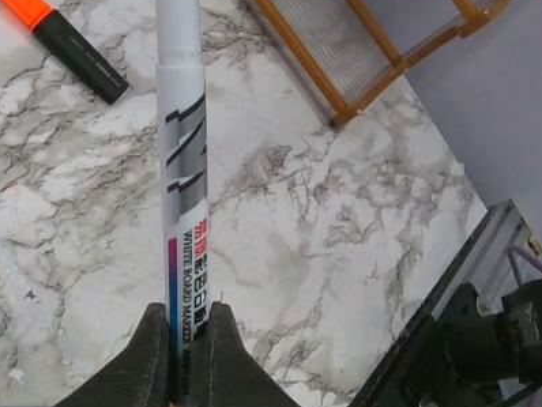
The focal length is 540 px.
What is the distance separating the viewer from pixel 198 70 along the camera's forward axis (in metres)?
0.105

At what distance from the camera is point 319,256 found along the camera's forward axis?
488 mm

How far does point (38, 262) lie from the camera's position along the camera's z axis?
0.313 meters

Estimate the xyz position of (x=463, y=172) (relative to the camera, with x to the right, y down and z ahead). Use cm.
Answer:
(25.9, -4.1, 75.5)

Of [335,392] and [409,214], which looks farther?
[409,214]

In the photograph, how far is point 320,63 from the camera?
586mm

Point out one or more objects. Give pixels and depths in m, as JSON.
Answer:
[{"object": "pen", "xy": [183, 161], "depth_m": 0.109}]

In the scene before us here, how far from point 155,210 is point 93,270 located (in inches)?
2.82

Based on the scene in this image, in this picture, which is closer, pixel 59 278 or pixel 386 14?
pixel 59 278

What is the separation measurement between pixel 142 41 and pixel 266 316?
0.248 meters

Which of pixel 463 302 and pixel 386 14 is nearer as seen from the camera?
pixel 463 302

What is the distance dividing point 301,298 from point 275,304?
0.103 feet

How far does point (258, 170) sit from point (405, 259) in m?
0.202

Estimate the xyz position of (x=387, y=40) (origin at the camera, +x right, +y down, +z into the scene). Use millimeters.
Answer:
(142, -201, 695)

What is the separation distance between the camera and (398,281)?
55.4 cm

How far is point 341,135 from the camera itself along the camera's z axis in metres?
0.589

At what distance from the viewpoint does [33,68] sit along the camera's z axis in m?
0.366

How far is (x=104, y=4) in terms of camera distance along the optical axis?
0.435 m
